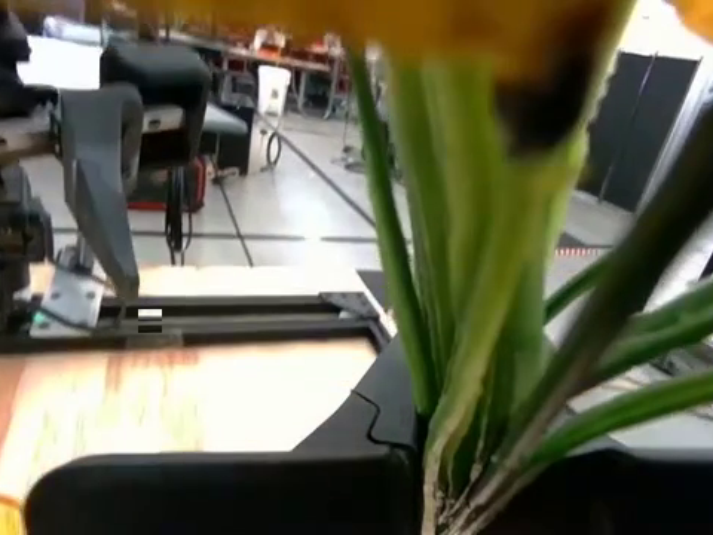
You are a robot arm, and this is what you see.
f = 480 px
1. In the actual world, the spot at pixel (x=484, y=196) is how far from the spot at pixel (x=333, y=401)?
~0.439 m
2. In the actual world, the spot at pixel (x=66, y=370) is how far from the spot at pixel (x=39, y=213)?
~0.144 m
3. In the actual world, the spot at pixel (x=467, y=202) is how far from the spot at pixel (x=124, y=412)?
~0.434 m
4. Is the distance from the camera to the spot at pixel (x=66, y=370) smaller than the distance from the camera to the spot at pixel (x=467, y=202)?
no
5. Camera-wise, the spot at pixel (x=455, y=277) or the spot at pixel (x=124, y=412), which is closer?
the spot at pixel (x=455, y=277)
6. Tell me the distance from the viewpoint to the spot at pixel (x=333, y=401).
~0.473 m
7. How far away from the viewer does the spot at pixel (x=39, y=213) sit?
~0.421 m
